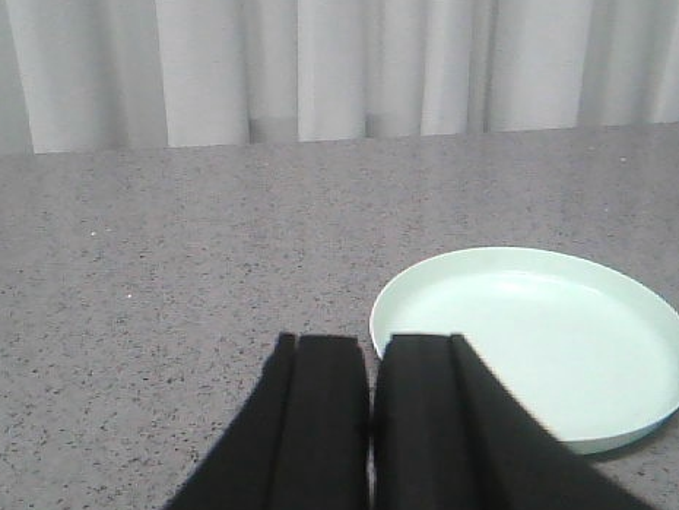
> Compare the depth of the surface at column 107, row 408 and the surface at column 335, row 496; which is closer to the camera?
The surface at column 335, row 496 sits closer.
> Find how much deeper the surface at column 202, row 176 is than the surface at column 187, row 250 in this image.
Close to 0.128 m.
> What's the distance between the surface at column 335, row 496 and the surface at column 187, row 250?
Just about 0.503 m.
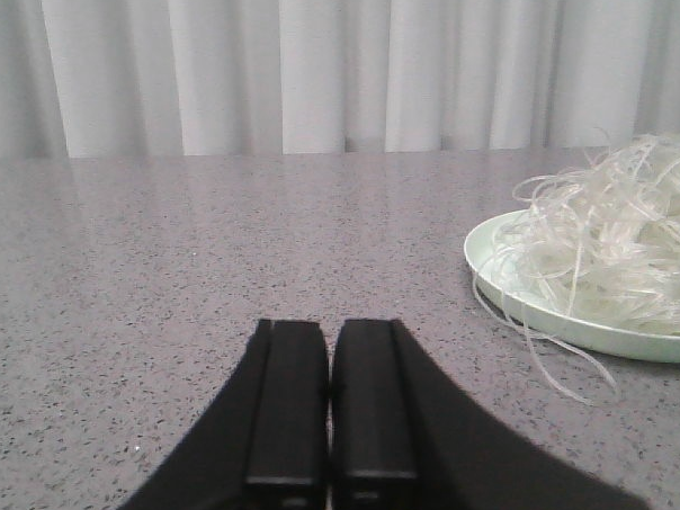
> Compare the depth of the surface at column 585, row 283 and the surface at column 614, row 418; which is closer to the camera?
The surface at column 614, row 418 sits closer.
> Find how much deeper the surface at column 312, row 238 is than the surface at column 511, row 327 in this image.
Close to 0.135 m.
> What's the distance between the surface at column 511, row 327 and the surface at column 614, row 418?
Just about 0.079 m.
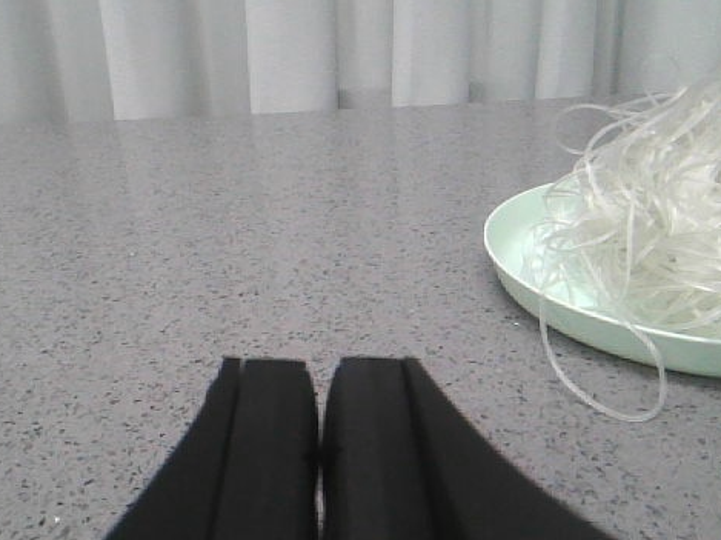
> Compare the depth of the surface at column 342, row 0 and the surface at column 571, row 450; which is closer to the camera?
The surface at column 571, row 450 sits closer.
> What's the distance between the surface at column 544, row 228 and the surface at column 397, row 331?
Just about 0.125 m.
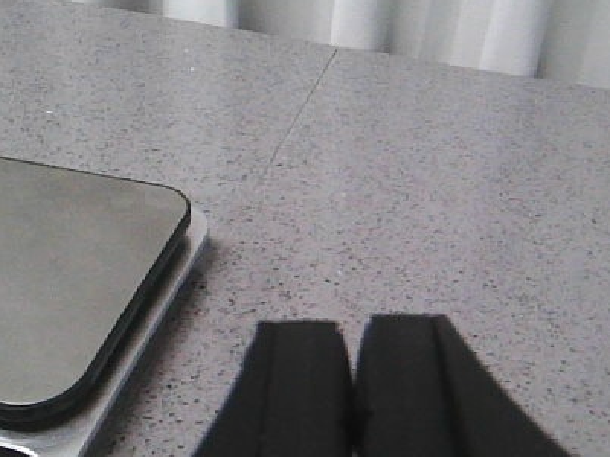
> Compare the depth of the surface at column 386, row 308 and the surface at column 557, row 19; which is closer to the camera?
The surface at column 386, row 308 sits closer.
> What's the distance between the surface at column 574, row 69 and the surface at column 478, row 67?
Just about 0.085 m.
